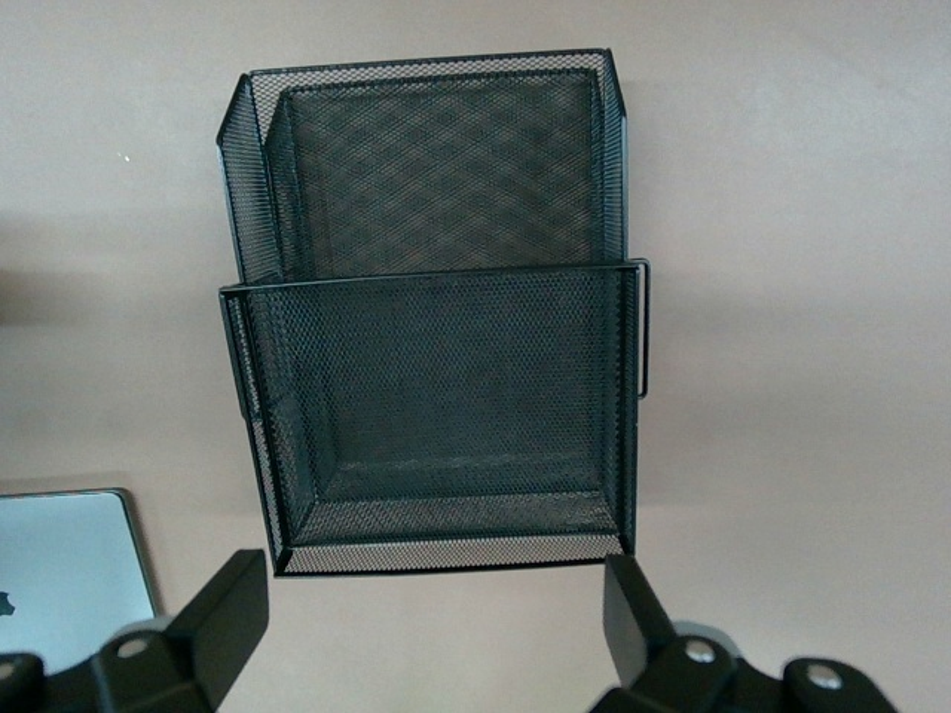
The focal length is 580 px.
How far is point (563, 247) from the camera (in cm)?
47.7
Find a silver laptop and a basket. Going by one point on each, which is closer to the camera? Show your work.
Silver laptop: pixel (75, 585), depth ≈ 57.3 cm
Basket: pixel (440, 419), depth ≈ 51.5 cm
Comparison: 51.5 < 57.3
Answer: basket
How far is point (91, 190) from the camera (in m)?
0.471
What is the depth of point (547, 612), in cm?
57.6
